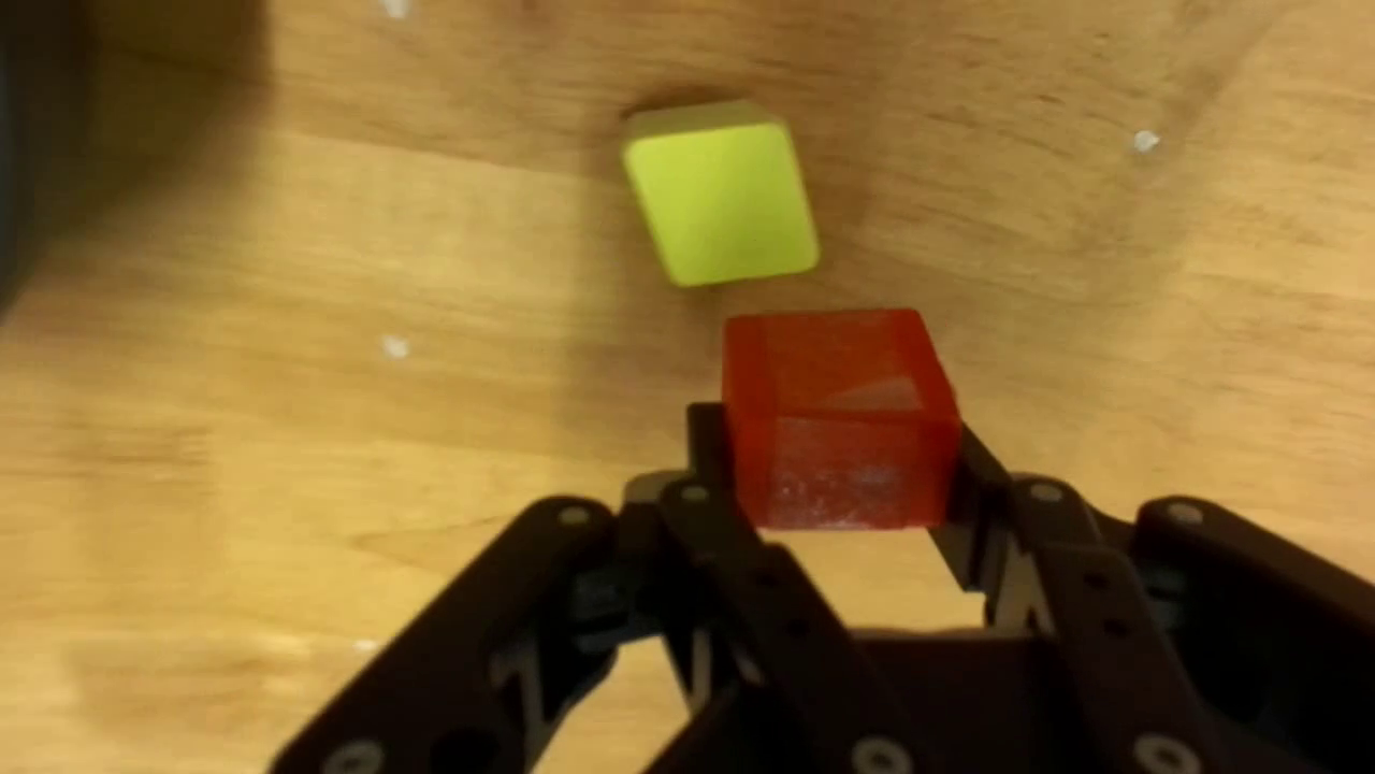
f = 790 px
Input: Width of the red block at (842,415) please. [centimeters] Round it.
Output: Approximately 4 cm.
